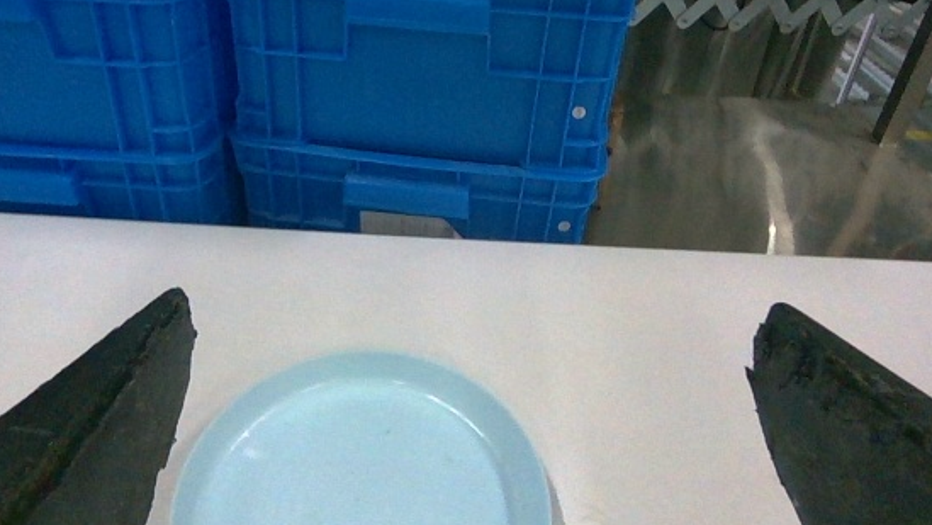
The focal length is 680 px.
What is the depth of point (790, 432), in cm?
9.1
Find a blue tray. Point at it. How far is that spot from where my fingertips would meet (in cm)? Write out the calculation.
Where the fingertips would meet: at (470, 317), depth ≈ 10.1 cm
Blue tray: at (364, 462), depth ≈ 36.8 cm
Forward = object depth - fingertip depth = 36.8 - 10.1 = 26.7 cm
Right of the fingertips ≈ -3.4 cm
Down from the fingertips ≈ 13.9 cm
Total distance = √(forward² + right² + down²) = √(26.7² + (-3.4)² + 13.9²) = 30.3 cm
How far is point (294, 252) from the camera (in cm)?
52.9
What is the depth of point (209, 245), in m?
0.530
